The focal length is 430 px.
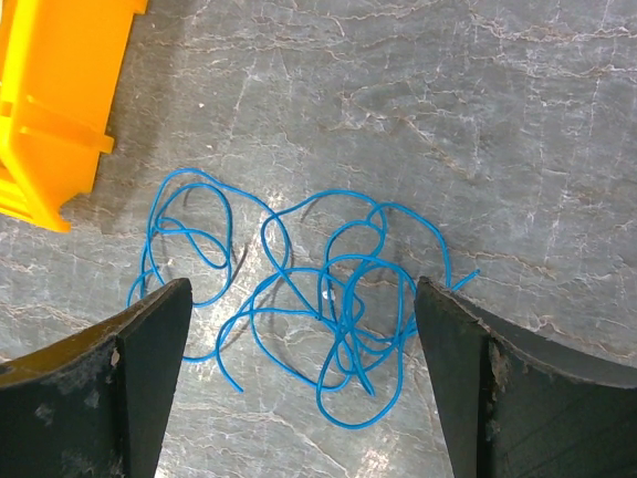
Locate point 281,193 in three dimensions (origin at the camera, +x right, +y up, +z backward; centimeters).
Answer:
(-2.1, 2.6, -24.6)

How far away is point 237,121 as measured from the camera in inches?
9.95

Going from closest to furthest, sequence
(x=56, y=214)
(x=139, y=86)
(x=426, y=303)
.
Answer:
(x=426, y=303), (x=56, y=214), (x=139, y=86)

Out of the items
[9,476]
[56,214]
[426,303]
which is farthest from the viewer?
[56,214]

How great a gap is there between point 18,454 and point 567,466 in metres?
0.08

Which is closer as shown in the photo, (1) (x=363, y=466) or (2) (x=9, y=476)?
(2) (x=9, y=476)

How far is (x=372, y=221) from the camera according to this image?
23.6 centimetres

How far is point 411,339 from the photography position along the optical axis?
0.756 feet

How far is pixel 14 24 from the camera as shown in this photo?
0.634 ft

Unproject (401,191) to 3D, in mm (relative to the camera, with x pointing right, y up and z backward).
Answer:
(45, 25, -234)

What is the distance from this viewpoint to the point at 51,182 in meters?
0.23

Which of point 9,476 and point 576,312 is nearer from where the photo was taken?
point 9,476

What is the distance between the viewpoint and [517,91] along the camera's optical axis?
224 mm

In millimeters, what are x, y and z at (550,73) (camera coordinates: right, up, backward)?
(119, 85, -222)

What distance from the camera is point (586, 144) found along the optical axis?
0.714 ft

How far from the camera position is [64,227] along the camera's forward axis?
24.4 centimetres

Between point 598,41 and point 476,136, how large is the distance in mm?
75

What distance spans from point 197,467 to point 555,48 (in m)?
0.30

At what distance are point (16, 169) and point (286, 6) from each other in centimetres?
17.1

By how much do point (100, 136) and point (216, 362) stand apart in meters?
0.15

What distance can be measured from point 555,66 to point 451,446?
197 millimetres

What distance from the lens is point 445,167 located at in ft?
0.75
